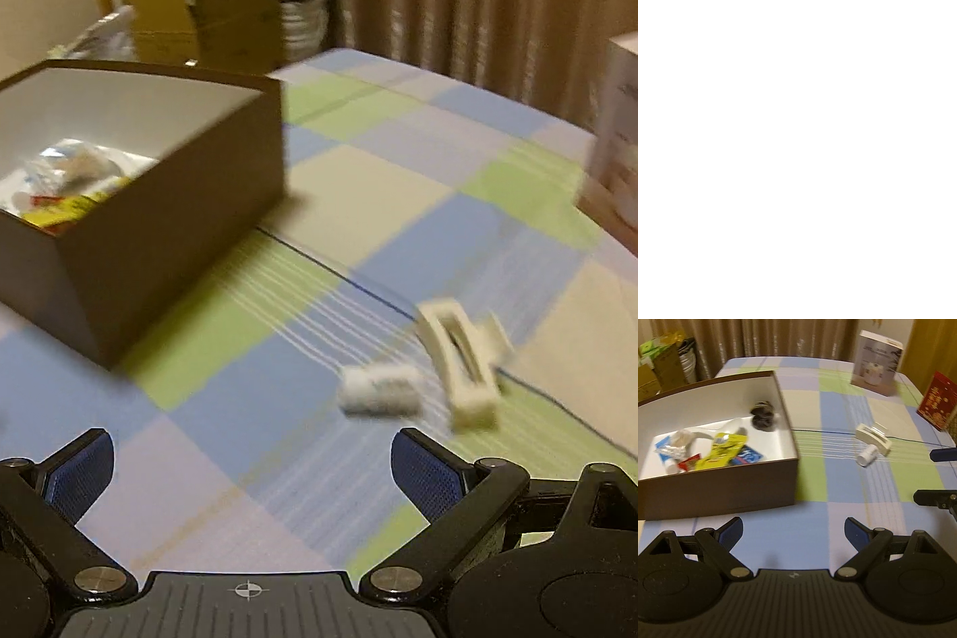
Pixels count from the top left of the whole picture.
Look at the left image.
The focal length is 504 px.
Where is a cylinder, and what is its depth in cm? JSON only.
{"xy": [381, 391], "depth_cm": 28.5}
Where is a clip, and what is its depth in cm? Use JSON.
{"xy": [459, 366], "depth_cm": 28.7}
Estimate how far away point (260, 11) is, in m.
1.291
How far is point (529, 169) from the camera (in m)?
0.479
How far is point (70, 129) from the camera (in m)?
0.595
